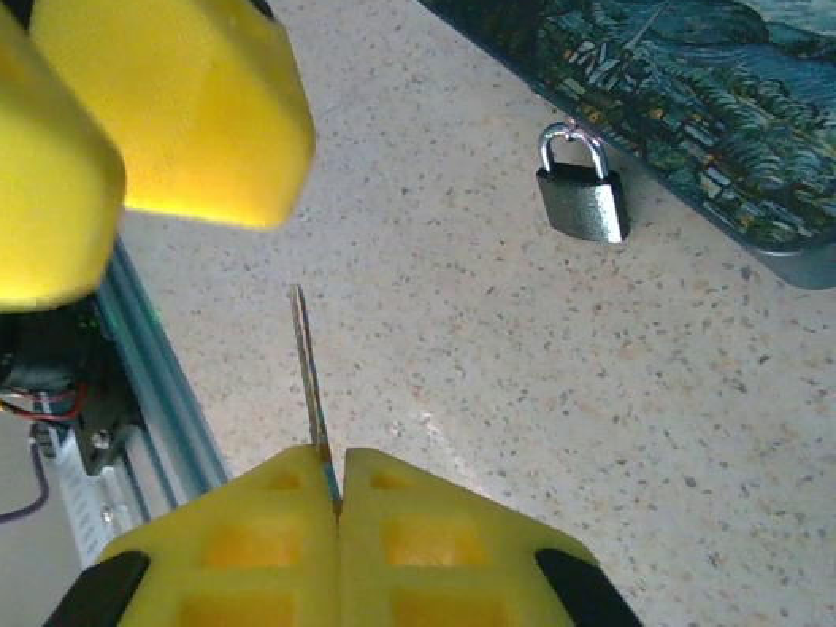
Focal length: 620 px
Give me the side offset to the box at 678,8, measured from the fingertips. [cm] 9.5 cm to the right
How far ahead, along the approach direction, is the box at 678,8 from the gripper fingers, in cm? 11.7 cm
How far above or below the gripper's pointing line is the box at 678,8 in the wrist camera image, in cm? 5.7 cm up
